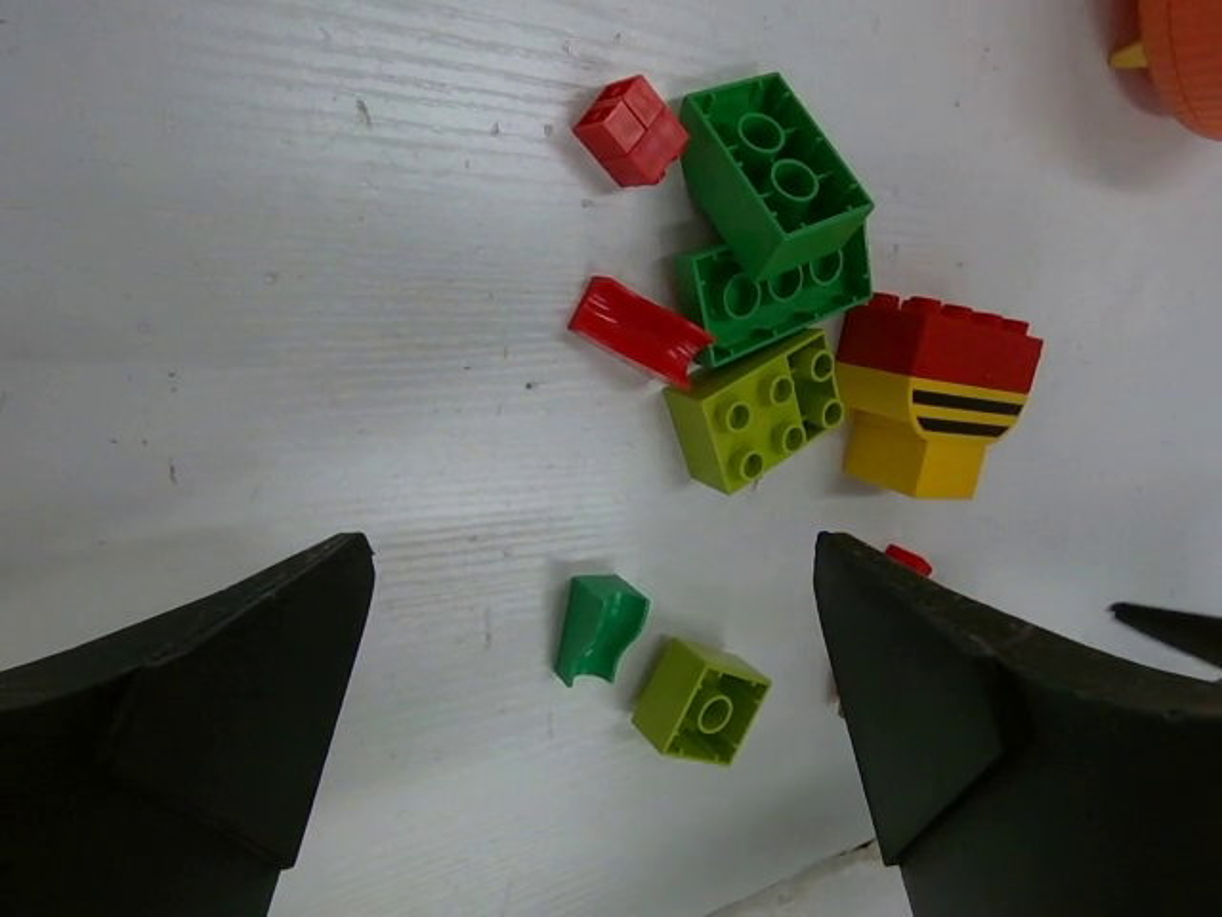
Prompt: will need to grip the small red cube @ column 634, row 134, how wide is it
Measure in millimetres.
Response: 24 millimetres

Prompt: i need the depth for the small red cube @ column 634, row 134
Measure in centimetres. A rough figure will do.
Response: 18 centimetres

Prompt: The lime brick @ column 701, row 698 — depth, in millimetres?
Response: 233 millimetres

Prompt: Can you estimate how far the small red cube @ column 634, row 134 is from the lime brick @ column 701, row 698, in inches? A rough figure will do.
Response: 6 inches

